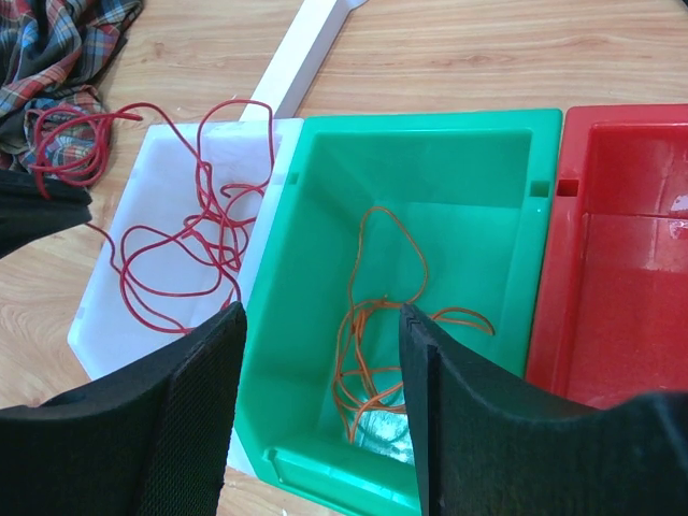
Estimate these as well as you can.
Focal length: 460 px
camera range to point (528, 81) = 27.4 cm
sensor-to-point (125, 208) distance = 27.8 cm
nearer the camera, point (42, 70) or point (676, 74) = Point (676, 74)
